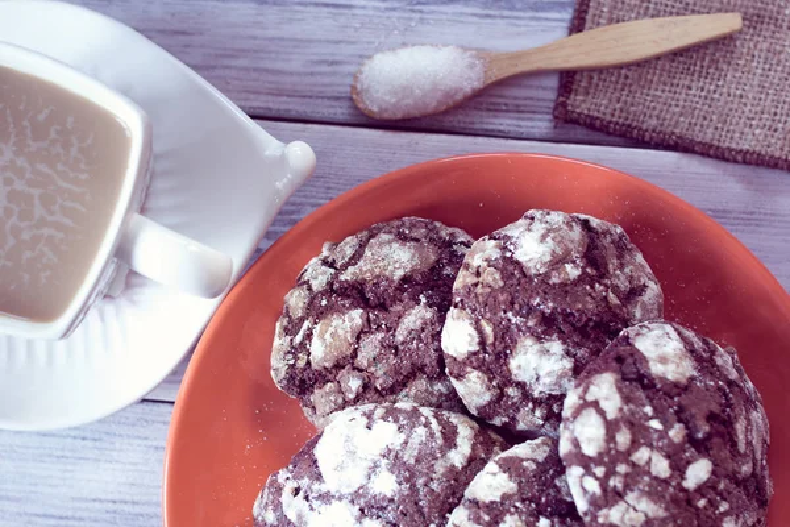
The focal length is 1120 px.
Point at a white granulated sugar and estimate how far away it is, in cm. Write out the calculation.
Pixel: (419, 81)
Edges: (357, 90), (485, 69)
Size in the image = √((485 - 357)² + (90 - 69)²) = 130 px
Real size ≈ 4.5 cm
Distance = focal length × real size / size in the image = 1120 × 4.5 / 130 = 38.8 cm
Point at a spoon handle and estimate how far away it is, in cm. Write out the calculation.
Pixel: (615, 45)
Edges: (486, 71), (741, 21)
Size in the image = √((741 - 486)² + (71 - 21)²) = 260 px
Real size ≈ 8.8 cm
Distance = focal length × real size / size in the image = 1120 × 8.8 / 260 = 37.9 cm
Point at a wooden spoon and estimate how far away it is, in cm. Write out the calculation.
Pixel: (536, 61)
Edges: (354, 100), (741, 21)
Size in the image = √((741 - 354)² + (100 - 21)²) = 395 px
Real size ≈ 13.5 cm
Distance = focal length × real size / size in the image = 1120 × 13.5 / 395 = 38.3 cm
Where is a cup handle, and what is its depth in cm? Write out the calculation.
Pixel: (173, 258)
Edges: (121, 235), (228, 283)
Size in the image = √((228 - 121)² + (283 - 235)²) = 117 px
Real size ≈ 3.2 cm
Distance = focal length × real size / size in the image = 1120 × 3.2 / 117 = 30.6 cm
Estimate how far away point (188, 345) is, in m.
0.366
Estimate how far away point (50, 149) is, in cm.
32.7
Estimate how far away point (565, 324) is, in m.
0.315
